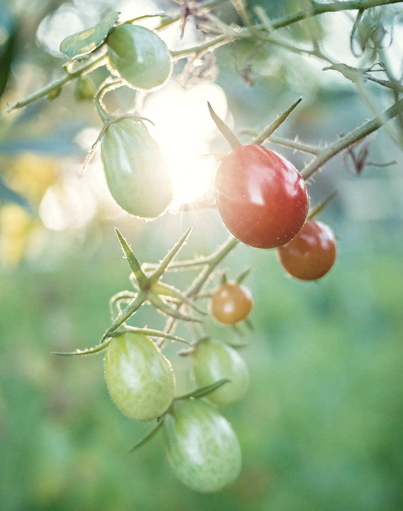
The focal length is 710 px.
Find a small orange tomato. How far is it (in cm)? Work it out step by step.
Location: (309, 252)
Edges: (290, 274), (330, 228)
Size in the image = √((330 − 290)² + (274 − 228)²) = 61 px
Real size ≈ 2.1 cm
Depth = focal length × real size ÷ size in the image = 710 × 2.1 ÷ 61 = 24.4 cm
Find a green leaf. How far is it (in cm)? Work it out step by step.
Location: (88, 37)
Edges: (61, 52), (119, 14)
Size in the image = √((119 − 61)² + (52 − 14)²) = 69 px
Real size ≈ 1.9 cm
Depth = focal length × real size ÷ size in the image = 710 × 1.9 ÷ 69 = 19.6 cm
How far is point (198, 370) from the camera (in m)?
0.249
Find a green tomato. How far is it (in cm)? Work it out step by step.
Location: (135, 169)
Edges: (117, 121), (154, 217)
Size in the image = √((154 − 117)² + (217 − 121)²) = 103 px
Real size ≈ 2.9 cm
Depth = focal length × real size ÷ size in the image = 710 × 2.9 ÷ 103 = 20.0 cm
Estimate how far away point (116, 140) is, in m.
0.200
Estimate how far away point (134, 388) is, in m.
0.200
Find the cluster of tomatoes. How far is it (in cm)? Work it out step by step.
Location: (251, 221)
Edges: (151, 31), (208, 489)
Size in the image = √((208 − 151)² + (489 − 31)²) = 462 px
Real size ≈ 13.1 cm
Depth = focal length × real size ÷ size in the image = 710 × 13.1 ÷ 462 = 20.1 cm
